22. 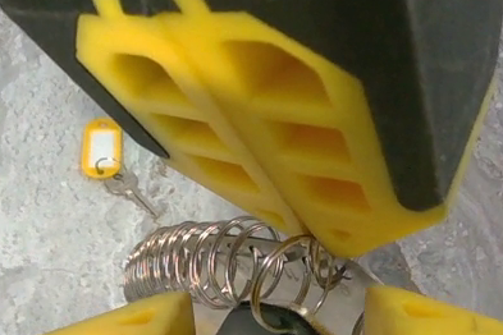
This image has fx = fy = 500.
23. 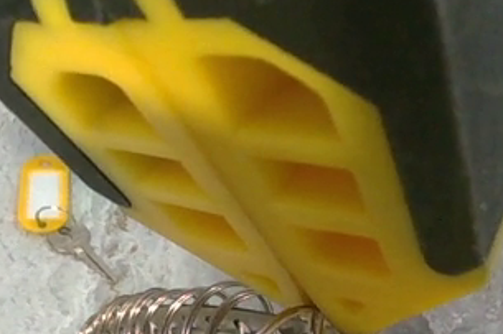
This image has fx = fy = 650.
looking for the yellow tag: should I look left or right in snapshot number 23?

Left

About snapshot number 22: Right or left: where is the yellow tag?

Left

